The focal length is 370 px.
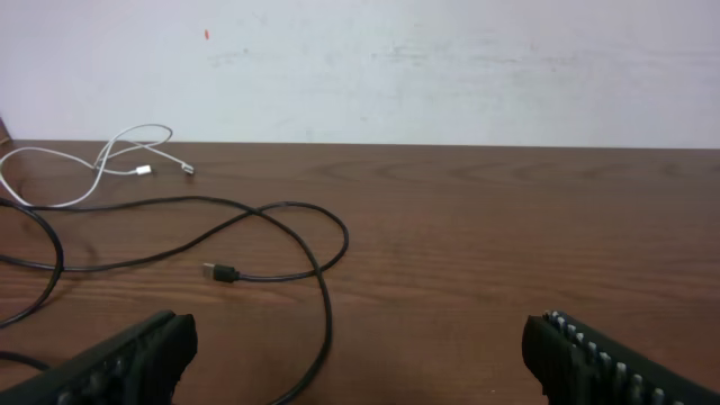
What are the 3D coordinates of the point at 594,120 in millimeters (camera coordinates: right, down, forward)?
(387, -137, 605)

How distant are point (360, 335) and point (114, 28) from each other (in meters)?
0.553

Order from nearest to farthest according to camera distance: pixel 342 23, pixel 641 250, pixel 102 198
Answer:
pixel 641 250 < pixel 102 198 < pixel 342 23

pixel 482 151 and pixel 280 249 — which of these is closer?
pixel 280 249

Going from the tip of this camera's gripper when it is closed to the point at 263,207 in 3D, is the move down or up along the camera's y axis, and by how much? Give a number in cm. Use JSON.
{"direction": "up", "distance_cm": 2.8}

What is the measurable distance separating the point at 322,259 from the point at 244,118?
332 millimetres

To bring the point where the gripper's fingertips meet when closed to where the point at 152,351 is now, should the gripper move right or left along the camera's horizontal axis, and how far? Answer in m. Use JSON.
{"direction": "left", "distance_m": 0.046}

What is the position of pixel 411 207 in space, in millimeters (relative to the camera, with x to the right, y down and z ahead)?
(60, 5, 452)

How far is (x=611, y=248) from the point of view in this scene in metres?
0.395

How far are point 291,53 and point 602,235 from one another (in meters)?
0.476

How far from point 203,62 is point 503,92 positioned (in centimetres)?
46.6

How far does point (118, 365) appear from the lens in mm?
71

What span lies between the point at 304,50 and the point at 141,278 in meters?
0.379

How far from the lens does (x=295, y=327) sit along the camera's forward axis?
0.967 feet

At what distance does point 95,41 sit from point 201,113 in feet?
0.562

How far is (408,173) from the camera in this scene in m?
0.528

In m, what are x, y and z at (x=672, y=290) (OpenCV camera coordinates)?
(0.292, 0.083, 0.341)

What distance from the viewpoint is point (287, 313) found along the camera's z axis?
1.007 feet

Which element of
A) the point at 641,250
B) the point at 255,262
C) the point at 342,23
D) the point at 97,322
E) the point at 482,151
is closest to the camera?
the point at 97,322

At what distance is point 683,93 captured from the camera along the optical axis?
587 mm

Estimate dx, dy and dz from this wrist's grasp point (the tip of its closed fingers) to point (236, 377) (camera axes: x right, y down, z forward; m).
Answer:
(-0.088, 0.090, 0.162)

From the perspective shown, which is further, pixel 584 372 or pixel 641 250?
pixel 641 250

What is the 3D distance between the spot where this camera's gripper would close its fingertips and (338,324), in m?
0.214

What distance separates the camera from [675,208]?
0.467 m

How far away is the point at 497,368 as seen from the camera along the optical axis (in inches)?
10.58

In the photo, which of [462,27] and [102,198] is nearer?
[102,198]

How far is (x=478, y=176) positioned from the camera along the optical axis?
1.732ft
